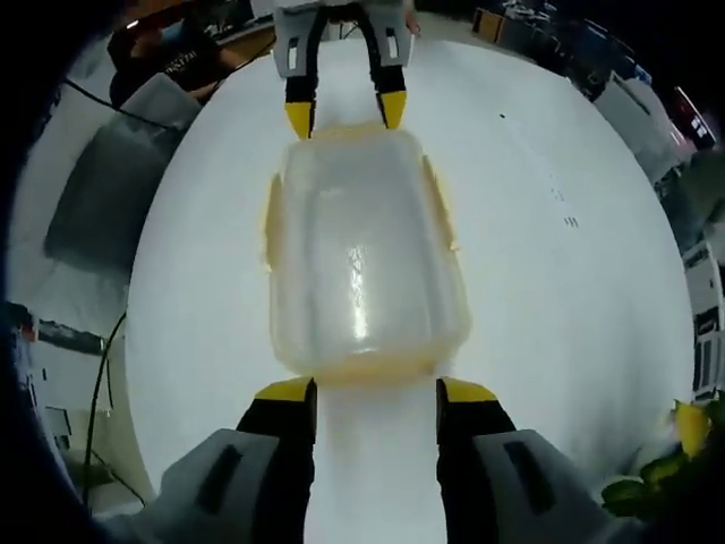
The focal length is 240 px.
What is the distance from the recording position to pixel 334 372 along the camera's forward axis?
179 millimetres

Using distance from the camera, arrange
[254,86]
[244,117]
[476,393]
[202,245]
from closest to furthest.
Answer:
[476,393] → [202,245] → [244,117] → [254,86]

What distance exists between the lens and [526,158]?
25.8cm

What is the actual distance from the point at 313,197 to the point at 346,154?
0.240 feet

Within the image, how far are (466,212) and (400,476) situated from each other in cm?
25.7

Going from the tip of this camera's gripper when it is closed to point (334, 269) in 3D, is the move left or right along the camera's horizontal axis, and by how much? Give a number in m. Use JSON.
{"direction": "left", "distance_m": 0.042}

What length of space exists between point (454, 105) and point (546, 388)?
0.403 metres

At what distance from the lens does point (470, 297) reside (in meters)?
0.198

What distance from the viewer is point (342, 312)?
0.192 meters

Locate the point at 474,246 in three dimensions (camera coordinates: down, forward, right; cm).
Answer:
(-2.8, 21.4, 9.9)

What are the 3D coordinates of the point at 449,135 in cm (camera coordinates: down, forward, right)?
(-18.7, 26.7, 10.4)

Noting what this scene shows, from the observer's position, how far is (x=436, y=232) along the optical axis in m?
0.215

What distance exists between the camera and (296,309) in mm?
194

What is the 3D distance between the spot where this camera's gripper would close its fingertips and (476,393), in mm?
54

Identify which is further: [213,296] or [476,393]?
[213,296]

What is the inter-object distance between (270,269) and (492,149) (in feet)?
1.017

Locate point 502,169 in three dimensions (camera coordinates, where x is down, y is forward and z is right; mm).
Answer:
(-134, 248, 166)

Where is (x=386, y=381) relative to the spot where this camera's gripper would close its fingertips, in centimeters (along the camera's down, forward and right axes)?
(2.9, 5.0, 0.2)

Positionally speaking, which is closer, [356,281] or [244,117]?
[356,281]

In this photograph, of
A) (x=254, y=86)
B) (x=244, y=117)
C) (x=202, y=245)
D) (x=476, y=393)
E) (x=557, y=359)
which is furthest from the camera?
(x=254, y=86)

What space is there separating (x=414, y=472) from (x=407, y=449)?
2.5 cm

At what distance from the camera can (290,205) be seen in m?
0.224

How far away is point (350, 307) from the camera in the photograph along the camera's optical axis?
193 mm

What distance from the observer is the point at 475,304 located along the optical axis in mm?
196

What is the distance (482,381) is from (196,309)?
281 millimetres

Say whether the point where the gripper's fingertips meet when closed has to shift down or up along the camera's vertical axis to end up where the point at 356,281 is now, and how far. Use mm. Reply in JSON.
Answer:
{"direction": "up", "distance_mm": 51}

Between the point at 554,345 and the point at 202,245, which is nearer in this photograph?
the point at 554,345
